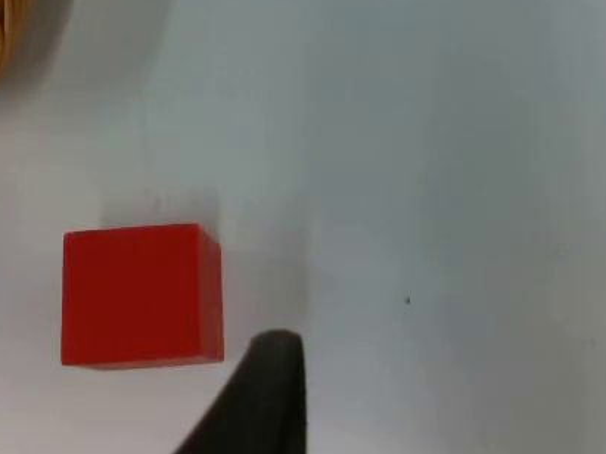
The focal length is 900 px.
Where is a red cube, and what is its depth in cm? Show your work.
Location: (140, 286)
Edges: (139, 227), (143, 365)
Apparent span = √((143 - 139)² + (365 - 227)²) = 138 px
Actual span ≈ 4.9 cm
Distance from the camera = focal length × actual span / apparent span = 900 × 4.9 / 138 = 32.0 cm
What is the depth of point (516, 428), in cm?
34.7
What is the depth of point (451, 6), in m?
0.400
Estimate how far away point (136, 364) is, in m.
0.332
